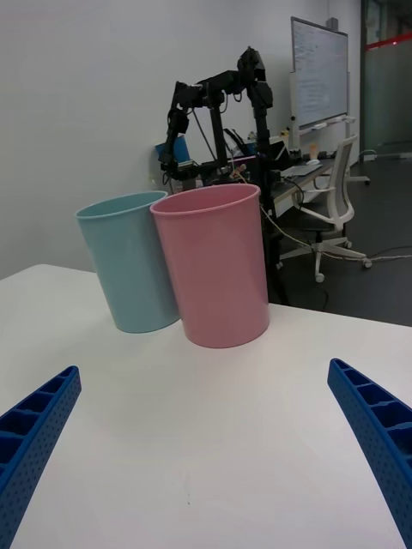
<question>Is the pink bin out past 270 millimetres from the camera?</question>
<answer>yes</answer>
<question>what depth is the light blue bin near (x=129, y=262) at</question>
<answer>549 millimetres, roughly.</answer>
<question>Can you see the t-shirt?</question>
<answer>no</answer>
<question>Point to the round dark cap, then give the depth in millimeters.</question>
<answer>This photo doesn't show any round dark cap.</answer>
